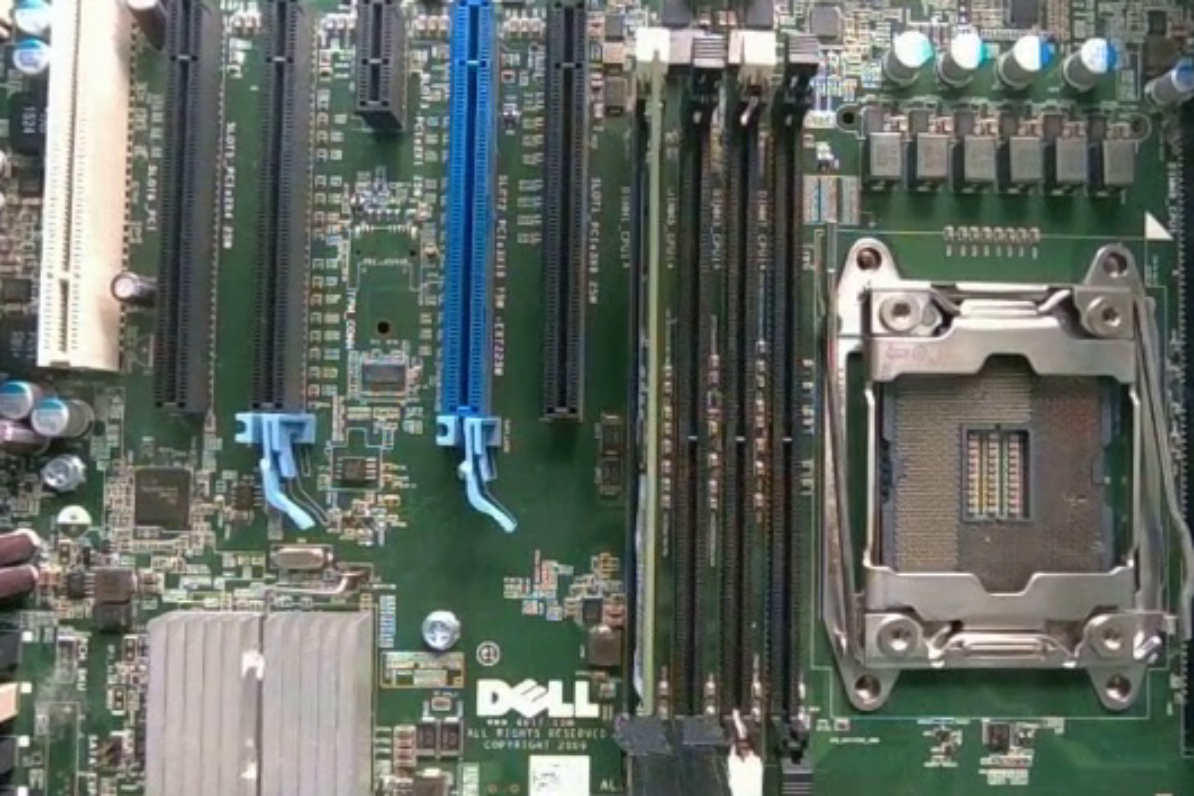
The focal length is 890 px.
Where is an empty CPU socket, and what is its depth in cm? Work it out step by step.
Position in the image: (1001, 462)
Edges: (997, 666), (1001, 286)
Size in pixels = √((1001 - 997)² + (666 - 286)²) = 380 px
Actual size ≈ 8.3 cm
Depth = focal length × actual size / size in pixels = 890 × 8.3 / 380 = 19.4 cm
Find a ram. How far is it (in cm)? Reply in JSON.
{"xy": [648, 383], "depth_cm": 19.0}
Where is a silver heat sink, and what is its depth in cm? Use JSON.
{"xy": [261, 709], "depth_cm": 18.4}
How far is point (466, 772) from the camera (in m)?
0.191
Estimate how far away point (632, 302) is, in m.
0.195
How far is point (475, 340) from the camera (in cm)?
18.8
